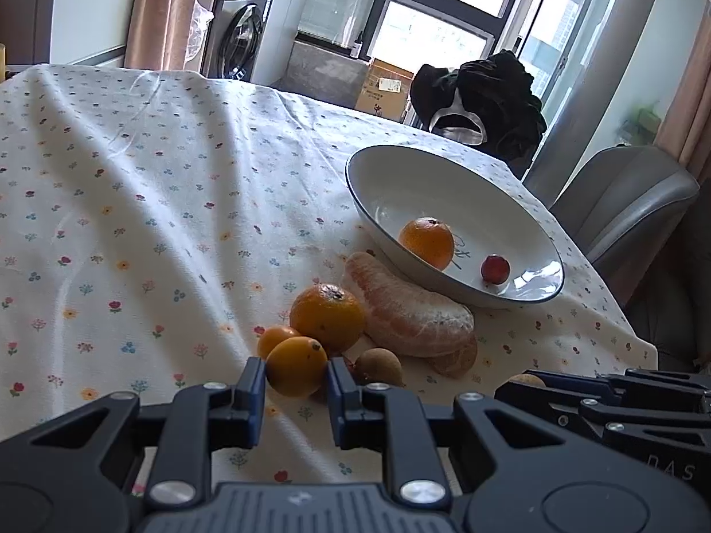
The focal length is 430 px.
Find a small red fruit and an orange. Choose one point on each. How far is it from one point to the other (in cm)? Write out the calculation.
Small red fruit: at (495, 268), depth ≈ 31.2 cm
Orange: at (326, 312), depth ≈ 21.6 cm
Difference in the image plane ≈ 14.4 cm
Depth difference = 31.2 - 21.6 = 9.6 cm
Distance = √(difference in the image plane² + depth difference²) = √(14.4² + 9.6²) = 17.3 cm
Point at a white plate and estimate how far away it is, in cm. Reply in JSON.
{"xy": [396, 185], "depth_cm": 38.0}
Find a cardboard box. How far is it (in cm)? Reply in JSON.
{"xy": [383, 94], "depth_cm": 234.9}
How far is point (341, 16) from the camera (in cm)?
253.7
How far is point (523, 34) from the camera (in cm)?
187.6
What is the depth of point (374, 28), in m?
2.496
